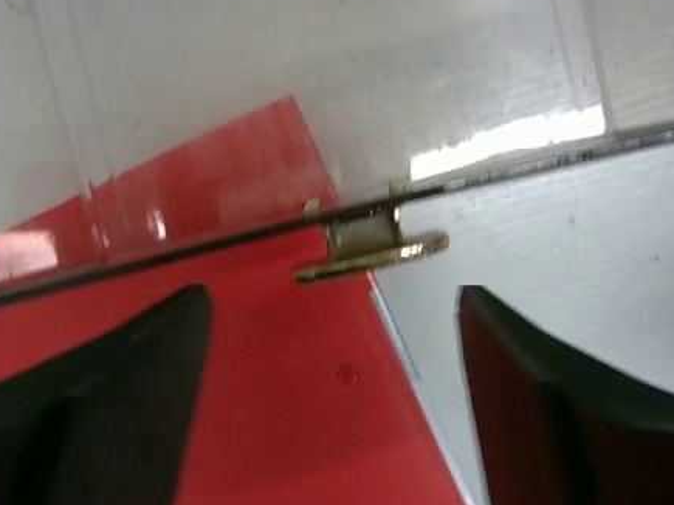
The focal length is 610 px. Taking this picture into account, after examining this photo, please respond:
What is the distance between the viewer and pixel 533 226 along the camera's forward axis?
263mm

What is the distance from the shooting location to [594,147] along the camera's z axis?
25.9 centimetres

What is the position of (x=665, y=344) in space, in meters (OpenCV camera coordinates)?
(0.147, 0.041, 0.266)

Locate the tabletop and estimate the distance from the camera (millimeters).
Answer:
[662,285], 263 millimeters

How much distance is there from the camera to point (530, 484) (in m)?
0.09

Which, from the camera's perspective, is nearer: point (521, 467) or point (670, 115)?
point (521, 467)

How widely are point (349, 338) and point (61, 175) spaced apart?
0.15m

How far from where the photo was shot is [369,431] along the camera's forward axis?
0.25 meters

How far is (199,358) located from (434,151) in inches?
6.22

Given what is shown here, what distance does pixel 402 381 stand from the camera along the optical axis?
0.25m

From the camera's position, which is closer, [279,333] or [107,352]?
[107,352]

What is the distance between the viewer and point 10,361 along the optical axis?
0.28 meters

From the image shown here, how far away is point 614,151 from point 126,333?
224 millimetres

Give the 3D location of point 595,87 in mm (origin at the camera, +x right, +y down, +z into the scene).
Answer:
(113, -72, 257)

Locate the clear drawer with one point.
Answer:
(321, 37)

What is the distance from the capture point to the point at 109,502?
0.09 m

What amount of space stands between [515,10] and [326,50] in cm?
8.4

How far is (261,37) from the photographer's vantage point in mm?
261
